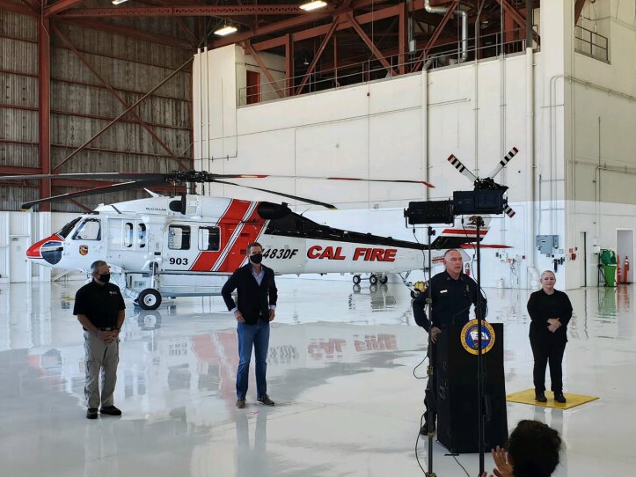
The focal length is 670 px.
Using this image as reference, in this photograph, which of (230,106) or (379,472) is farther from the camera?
(230,106)

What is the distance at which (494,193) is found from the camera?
5498mm

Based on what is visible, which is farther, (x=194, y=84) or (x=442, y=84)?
(x=194, y=84)

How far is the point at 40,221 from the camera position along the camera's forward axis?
2754cm

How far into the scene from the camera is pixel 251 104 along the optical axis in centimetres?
3029

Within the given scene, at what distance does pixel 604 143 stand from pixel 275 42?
14047 mm

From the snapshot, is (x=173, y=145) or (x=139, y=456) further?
(x=173, y=145)

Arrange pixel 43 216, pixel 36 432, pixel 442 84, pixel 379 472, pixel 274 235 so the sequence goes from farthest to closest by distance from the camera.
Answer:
pixel 43 216 > pixel 442 84 > pixel 274 235 > pixel 36 432 > pixel 379 472

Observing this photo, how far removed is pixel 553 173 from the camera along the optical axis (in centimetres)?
2130

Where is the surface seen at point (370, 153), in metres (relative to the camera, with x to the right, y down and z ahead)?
(1.98, -3.19, 25.41)

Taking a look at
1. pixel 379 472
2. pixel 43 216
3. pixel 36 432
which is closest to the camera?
pixel 379 472

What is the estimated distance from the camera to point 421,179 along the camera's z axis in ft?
78.2

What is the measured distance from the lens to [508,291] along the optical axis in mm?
21092

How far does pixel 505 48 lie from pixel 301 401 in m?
23.0

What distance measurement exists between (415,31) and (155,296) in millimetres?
18781

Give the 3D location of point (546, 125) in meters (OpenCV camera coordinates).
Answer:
(7.16, -3.54, 21.40)

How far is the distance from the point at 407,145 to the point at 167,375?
17.9 meters

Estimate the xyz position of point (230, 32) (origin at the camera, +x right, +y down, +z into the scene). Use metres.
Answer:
(-3.38, -7.92, 25.79)

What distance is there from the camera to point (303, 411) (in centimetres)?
635

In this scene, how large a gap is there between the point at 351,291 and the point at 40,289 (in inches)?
426

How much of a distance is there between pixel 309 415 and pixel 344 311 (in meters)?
9.12

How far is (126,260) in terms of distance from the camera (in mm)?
14815

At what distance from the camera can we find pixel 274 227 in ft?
51.3
